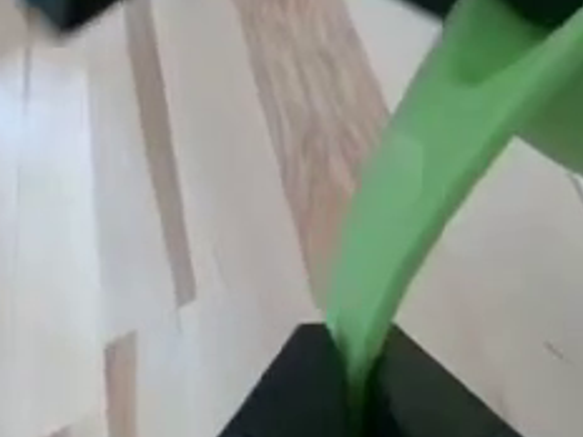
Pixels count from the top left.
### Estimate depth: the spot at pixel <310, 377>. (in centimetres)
8.6 centimetres

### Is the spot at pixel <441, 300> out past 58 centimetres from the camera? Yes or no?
no

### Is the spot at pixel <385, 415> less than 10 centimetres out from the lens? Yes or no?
yes

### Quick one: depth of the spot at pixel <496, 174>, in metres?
0.258 metres

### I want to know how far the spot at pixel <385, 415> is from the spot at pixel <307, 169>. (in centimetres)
22.4 centimetres

